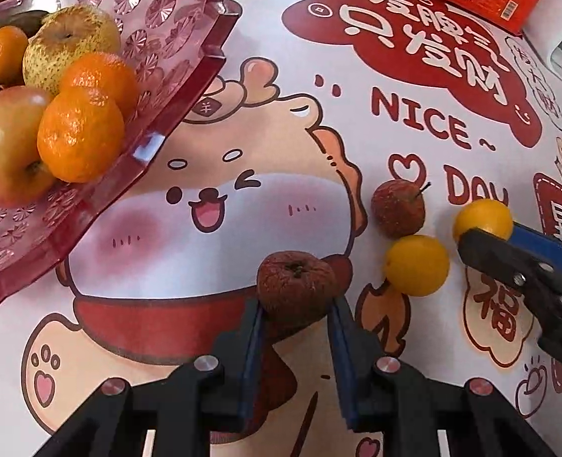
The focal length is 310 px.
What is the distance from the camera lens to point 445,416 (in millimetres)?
61

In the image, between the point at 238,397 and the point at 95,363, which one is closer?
the point at 238,397

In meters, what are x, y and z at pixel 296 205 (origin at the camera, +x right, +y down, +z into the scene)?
(0.009, -0.012, 0.169)

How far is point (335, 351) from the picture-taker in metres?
0.10

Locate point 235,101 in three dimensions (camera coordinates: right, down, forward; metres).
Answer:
(-0.030, -0.083, 0.190)

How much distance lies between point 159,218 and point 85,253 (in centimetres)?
4.6

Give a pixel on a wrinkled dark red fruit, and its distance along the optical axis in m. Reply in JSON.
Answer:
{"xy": [295, 286], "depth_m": 0.109}

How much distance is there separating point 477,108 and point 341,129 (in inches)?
6.35

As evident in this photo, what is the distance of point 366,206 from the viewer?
176mm

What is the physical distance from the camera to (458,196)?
0.19 m

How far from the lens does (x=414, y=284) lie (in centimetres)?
14.3

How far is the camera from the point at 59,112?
0.09 m

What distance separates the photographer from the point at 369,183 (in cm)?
18.2

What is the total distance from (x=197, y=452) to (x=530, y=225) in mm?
275

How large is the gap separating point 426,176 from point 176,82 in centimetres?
16.5

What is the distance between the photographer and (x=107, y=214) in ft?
0.49

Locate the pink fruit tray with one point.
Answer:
(17,269)

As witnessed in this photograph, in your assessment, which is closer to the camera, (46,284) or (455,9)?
(46,284)

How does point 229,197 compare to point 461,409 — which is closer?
point 461,409
